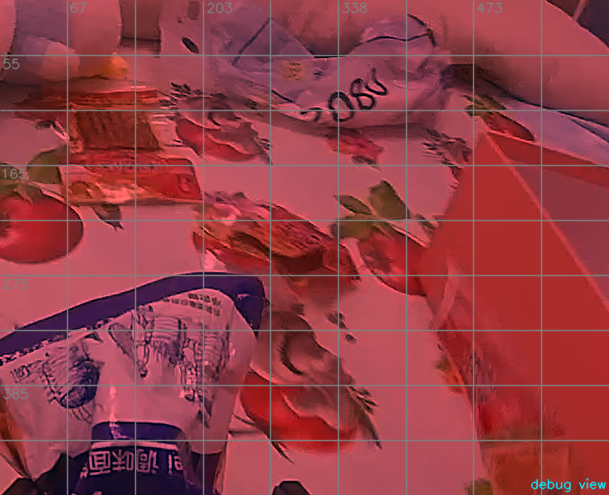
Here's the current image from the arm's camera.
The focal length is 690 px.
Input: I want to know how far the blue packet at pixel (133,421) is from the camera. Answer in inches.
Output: 5.8 in
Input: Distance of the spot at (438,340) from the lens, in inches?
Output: 17.5 in
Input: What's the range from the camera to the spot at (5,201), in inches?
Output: 15.8 in
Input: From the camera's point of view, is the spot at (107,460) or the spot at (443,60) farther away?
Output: the spot at (443,60)
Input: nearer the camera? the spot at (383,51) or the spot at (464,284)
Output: the spot at (464,284)
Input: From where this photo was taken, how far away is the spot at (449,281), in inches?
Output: 17.7 in
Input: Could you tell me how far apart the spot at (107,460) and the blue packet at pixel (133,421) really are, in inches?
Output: 0.6 in
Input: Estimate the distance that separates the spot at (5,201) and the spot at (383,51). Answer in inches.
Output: 14.2 in
